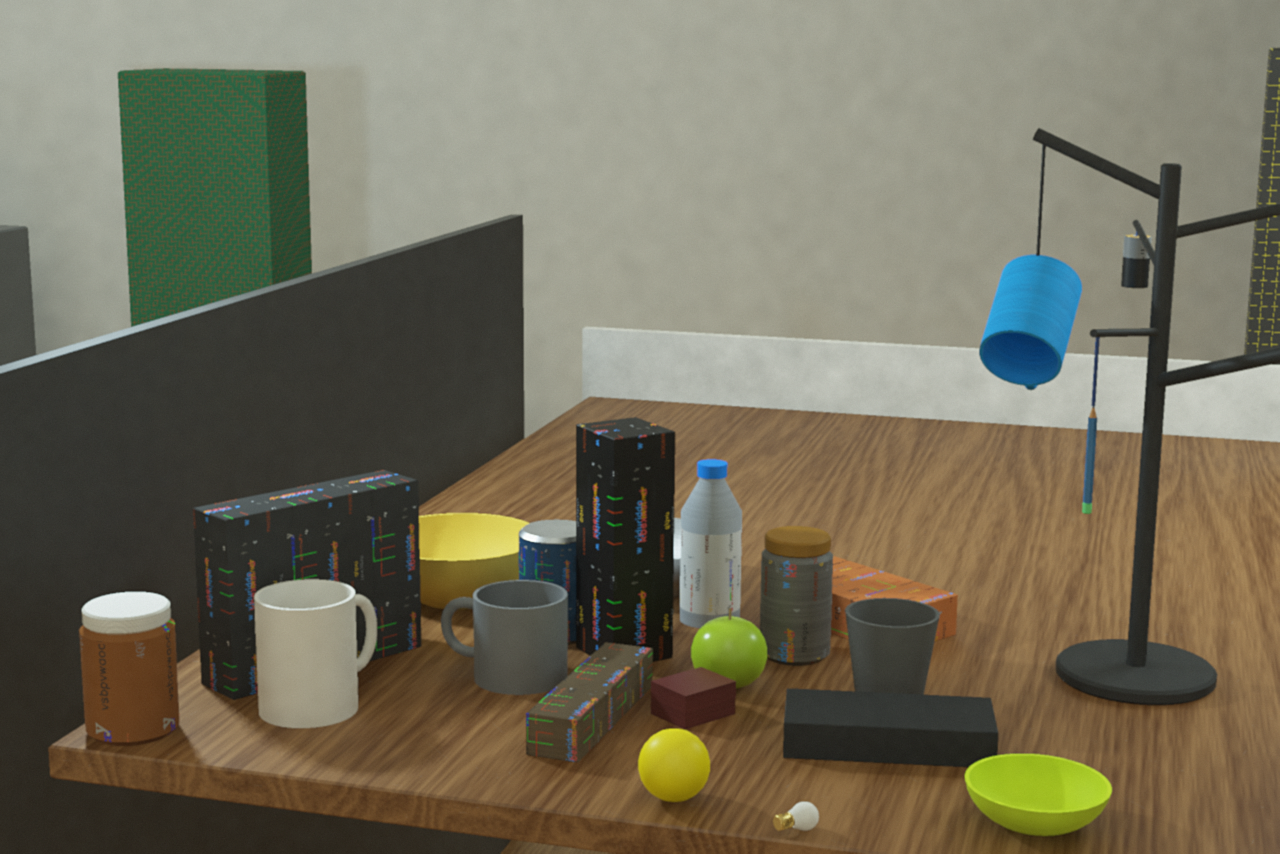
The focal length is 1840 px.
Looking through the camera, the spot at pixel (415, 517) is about 5.8ft away.
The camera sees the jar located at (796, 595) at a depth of 5.7ft.
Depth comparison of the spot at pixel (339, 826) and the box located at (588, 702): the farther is the spot at pixel (339, 826).
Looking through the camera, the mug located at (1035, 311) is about 5.4ft away.
